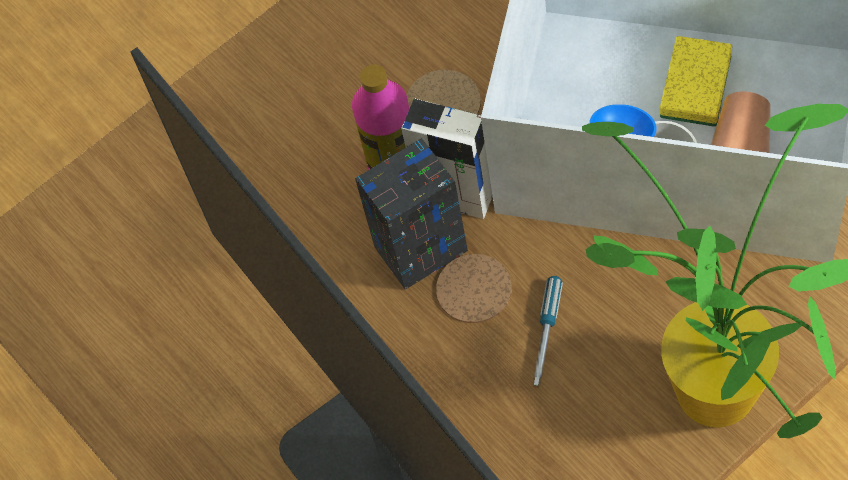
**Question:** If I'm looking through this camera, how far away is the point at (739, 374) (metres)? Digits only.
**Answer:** 1.69

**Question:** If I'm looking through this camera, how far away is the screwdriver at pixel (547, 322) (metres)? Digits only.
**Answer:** 2.04

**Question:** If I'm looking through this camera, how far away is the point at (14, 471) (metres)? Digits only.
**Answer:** 2.71

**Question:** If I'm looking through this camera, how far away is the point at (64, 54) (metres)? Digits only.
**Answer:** 3.07

